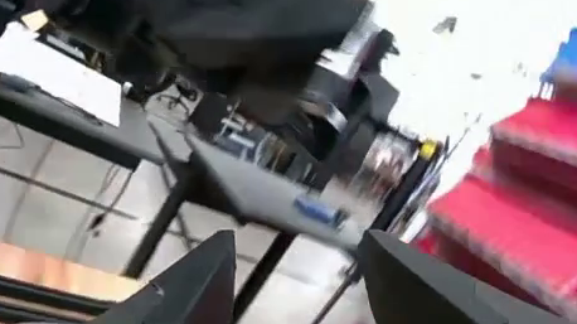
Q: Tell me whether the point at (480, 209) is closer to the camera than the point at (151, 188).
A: Yes
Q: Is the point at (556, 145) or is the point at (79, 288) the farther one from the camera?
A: That's the point at (556, 145).
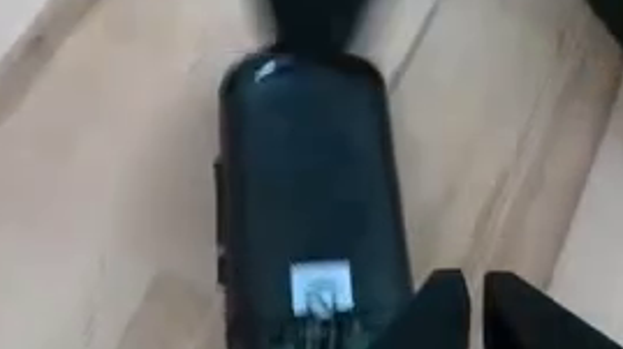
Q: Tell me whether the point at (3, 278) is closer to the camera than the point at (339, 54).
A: No
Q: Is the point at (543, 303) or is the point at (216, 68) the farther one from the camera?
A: That's the point at (216, 68).
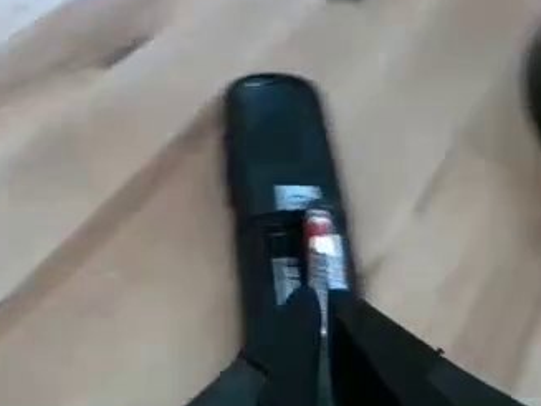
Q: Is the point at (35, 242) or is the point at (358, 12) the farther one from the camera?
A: That's the point at (358, 12).
